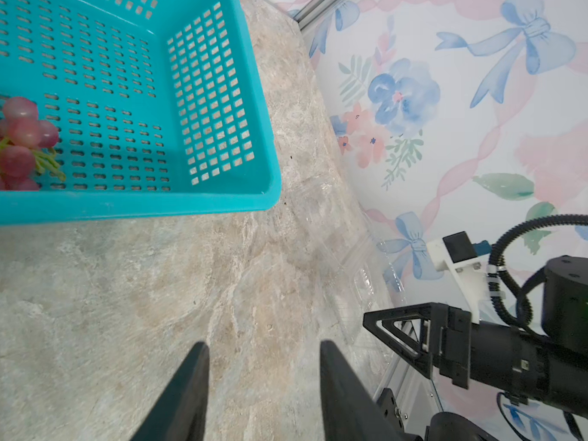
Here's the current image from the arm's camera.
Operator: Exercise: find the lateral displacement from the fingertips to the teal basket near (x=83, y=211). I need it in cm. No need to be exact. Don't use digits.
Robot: Left nine centimetres.
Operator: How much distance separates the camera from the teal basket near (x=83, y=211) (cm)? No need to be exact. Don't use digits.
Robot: Thirteen centimetres.
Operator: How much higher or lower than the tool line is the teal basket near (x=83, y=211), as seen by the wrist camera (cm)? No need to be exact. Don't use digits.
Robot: Up two centimetres.
